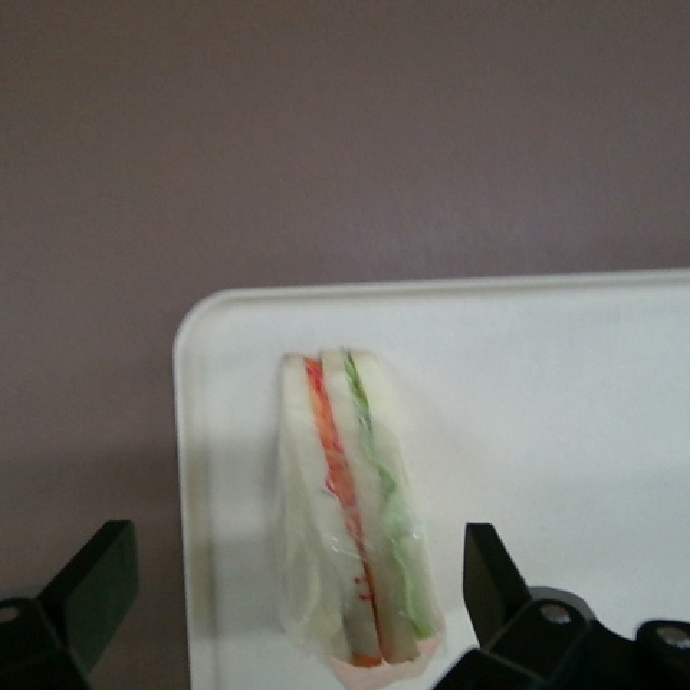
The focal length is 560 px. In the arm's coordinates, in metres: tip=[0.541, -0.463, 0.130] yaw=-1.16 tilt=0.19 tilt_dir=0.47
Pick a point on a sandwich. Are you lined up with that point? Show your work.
Sandwich: pixel (350, 503)
Going straight down, the gripper lands at: (323, 464)
Offset right in the picture ≈ 0.012 m
Offset up in the picture ≈ -0.018 m
Picture right, in the arm's axes = (cos(yaw), sin(yaw)) = (cos(-1.16), sin(-1.16)) = (0.399, -0.917)
Picture up, in the arm's axes = (-sin(yaw), cos(yaw)) = (0.917, 0.399)
Move = offset right × picture right + offset up × picture up = 0.012 × (0.399, -0.917) + (-0.018) × (0.917, 0.399) = (-0.012, -0.018) m
Goal = tip + move = (0.541, -0.463) + (-0.012, -0.018) = (0.529, -0.481) m
Length of the move = √((-0.012)² + (-0.018)²) = 0.022 m
Lined up (within 0.02 m)? 0.022 ≥ 0.02, so no
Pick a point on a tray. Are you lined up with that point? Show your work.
Tray: pixel (601, 433)
Going straight down, the gripper lands at: (323, 464)
Offset right in the picture ≈ 0.143 m
Offset up in the picture ≈ 0.011 m
Picture right, in the arm's axes = (cos(yaw), sin(yaw)) = (cos(-1.16), sin(-1.16)) = (0.399, -0.917)
Picture up, in the arm's axes = (-sin(yaw), cos(yaw)) = (0.917, 0.399)
Move = offset right × picture right + offset up × picture up = 0.143 × (0.399, -0.917) + 0.011 × (0.917, 0.399) = (0.067, -0.127) m
Goal = tip + move = (0.541, -0.463) + (0.067, -0.127) = (0.608, -0.590) m
Length of the move = √(0.067² + (-0.127)²) = 0.144 m
Lined up (within 0.02 m)? 0.144 ≥ 0.02, so no
